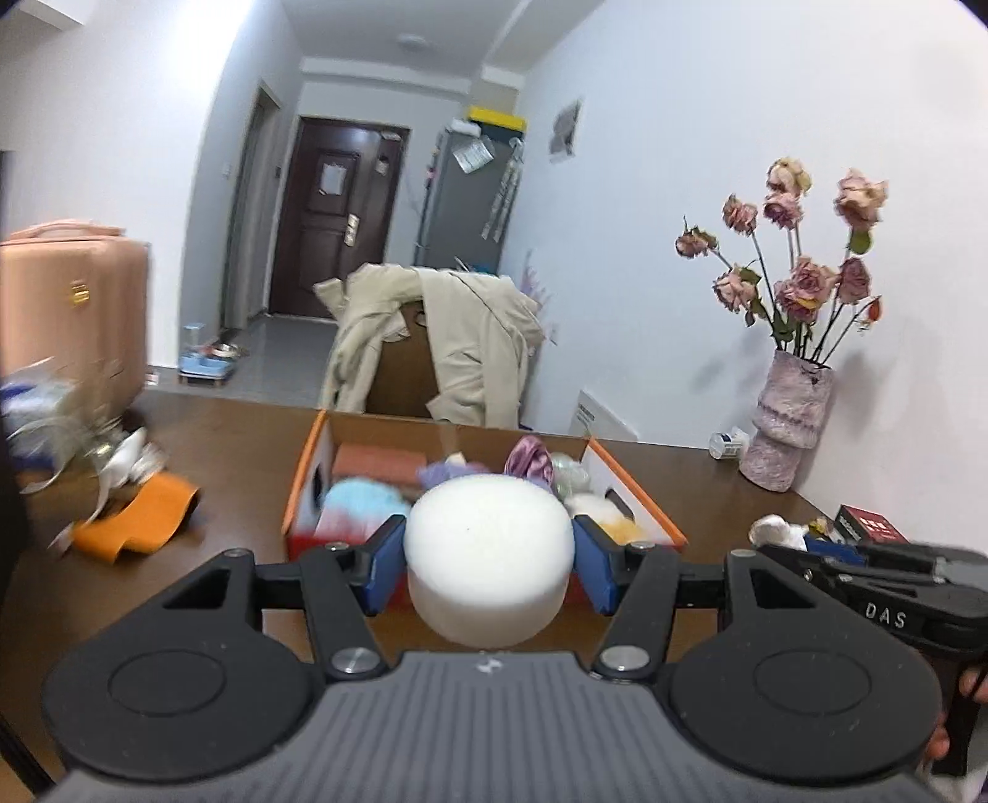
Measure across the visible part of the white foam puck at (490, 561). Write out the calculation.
True size ~ 4.9 cm
Edge pixels: (407, 570), (574, 553)
Apparent size = sqrt((574 - 407)**2 + (570 - 553)**2) = 168 px
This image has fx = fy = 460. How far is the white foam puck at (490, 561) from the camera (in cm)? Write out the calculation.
Distance from the camera = focal length * true size / apparent size = 460 * 4.9 / 168 = 13.4 cm
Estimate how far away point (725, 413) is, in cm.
98.1
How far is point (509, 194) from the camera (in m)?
2.884
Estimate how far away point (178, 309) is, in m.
2.262
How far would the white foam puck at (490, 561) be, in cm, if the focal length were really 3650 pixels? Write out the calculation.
Distance from the camera = focal length * true size / apparent size = 3650 * 4.9 / 168 = 106.5 cm
